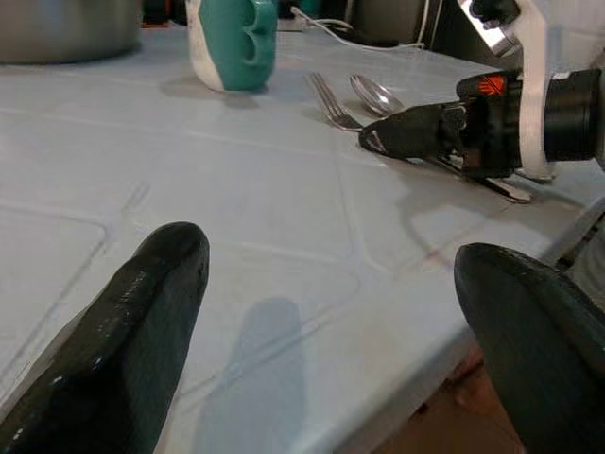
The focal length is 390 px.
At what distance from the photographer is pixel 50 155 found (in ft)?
0.748

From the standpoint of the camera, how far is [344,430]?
11.1 centimetres

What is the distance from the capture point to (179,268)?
7.9cm

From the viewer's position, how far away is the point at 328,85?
1.356 ft

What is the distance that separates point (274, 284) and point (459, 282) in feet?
0.247

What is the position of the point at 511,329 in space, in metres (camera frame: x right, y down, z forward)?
(0.041, 0.020, 0.076)

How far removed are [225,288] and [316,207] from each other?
74 millimetres

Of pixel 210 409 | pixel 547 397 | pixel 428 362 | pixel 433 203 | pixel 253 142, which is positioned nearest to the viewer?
pixel 547 397

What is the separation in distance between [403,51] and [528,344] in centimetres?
68.0

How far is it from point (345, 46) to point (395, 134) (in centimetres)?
46.0

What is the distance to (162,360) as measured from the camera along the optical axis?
7.2 centimetres

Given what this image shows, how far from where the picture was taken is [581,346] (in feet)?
0.198

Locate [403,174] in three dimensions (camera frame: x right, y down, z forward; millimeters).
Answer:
(62, -35, 247)

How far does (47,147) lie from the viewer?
0.238 metres

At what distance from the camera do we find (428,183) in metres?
0.240

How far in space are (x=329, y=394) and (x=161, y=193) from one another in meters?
0.137

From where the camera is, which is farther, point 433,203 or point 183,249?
point 433,203

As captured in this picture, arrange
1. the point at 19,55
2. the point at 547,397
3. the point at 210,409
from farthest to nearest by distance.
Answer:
the point at 19,55, the point at 210,409, the point at 547,397

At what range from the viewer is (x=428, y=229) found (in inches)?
7.81

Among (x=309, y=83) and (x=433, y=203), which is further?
(x=309, y=83)

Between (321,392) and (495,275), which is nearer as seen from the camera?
(495,275)

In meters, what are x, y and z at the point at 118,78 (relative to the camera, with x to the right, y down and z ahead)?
(-0.182, -0.148, 0.374)

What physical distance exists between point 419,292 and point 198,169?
0.470 feet
